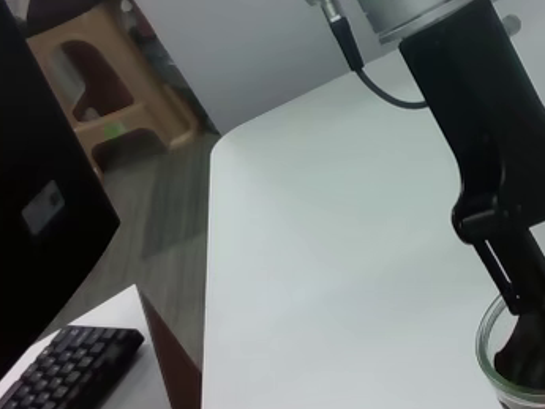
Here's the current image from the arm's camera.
Question: Compute the depth of pixel (207,384) in camera coordinates. Answer in metres. Format: JSON
Answer: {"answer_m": 0.55}

Question: Which is farther from the spot the photo was taken from, pixel (142,147) or pixel (419,262)? Format: JSON
Answer: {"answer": "pixel (142,147)"}

Question: Estimate the distance from the camera to pixel (136,150). Answer in metres. Format: JSON
Answer: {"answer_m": 2.68}

Question: Please tell me the depth of pixel (191,180) as seen from the camera. Answer in metres. Format: JSON
Answer: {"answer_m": 2.38}

Question: Please report the distance between the lens and pixel (124,65). Answer in metres. Format: JSON
Answer: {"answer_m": 2.44}

